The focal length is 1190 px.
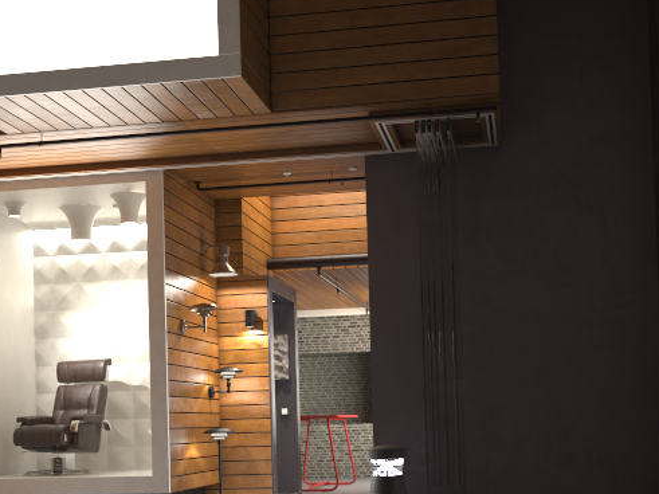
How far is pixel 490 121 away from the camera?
8.77 meters

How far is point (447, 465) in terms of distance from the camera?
8.25 meters

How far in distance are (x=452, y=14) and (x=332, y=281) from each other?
19.1ft

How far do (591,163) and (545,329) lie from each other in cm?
136

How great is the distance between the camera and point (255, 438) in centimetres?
1128

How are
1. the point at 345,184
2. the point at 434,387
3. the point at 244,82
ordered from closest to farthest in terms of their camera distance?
the point at 244,82, the point at 434,387, the point at 345,184

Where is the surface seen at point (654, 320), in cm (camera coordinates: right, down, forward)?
(252, 57, 931)

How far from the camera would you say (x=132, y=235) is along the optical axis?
11.7 meters

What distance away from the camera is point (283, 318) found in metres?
12.7

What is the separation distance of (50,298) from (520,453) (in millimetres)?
5056

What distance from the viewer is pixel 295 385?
41.3ft

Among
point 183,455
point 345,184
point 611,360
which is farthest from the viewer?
point 345,184

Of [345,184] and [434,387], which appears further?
[345,184]

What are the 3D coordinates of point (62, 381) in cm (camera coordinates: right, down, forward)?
(-256, 128, 1124)

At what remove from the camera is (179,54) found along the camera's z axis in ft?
31.5

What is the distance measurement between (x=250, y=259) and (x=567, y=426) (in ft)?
12.8

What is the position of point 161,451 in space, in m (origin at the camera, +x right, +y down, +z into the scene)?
(-1.38, 1.68, 9.64)

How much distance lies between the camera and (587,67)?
9.67m

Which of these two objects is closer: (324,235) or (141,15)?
(141,15)

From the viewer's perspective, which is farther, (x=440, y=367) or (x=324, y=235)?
(x=324, y=235)

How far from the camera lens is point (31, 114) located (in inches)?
330

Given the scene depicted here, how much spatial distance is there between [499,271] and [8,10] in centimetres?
421

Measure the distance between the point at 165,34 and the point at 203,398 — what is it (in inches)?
129
